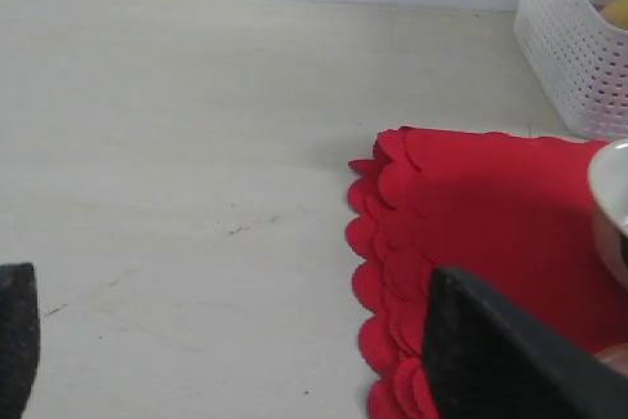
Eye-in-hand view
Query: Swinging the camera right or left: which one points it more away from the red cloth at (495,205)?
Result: left
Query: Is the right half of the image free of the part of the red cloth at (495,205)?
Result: no
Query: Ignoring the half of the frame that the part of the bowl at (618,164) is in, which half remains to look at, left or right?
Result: left
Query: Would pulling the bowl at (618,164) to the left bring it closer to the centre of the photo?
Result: yes
